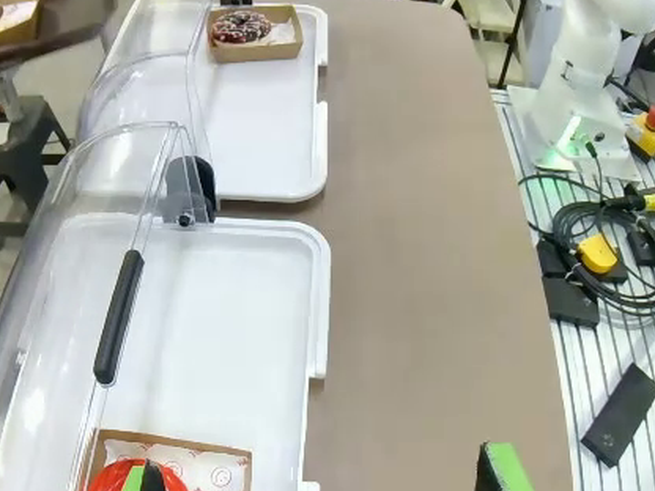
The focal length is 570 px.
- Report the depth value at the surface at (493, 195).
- Around 70.6 centimetres.
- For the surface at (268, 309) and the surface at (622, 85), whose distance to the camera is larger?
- The surface at (622, 85).
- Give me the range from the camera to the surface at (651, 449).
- Around 65.4 centimetres.
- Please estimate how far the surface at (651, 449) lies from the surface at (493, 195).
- Around 40.5 centimetres.
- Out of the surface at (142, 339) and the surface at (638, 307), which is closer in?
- The surface at (142, 339).
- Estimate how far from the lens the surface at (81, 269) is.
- Around 49.7 centimetres.
